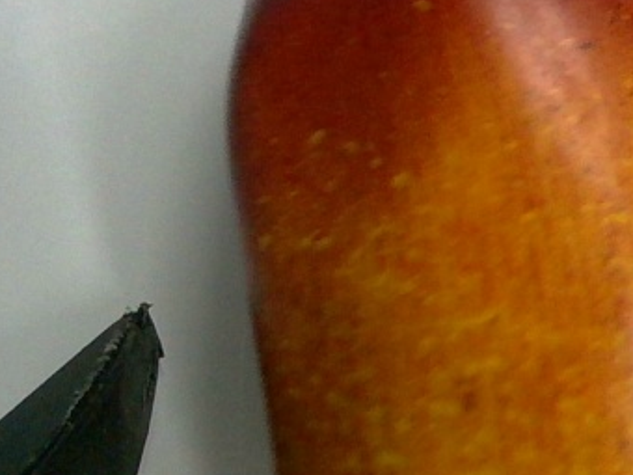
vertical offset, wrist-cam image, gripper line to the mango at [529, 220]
Up by 0.035 meters
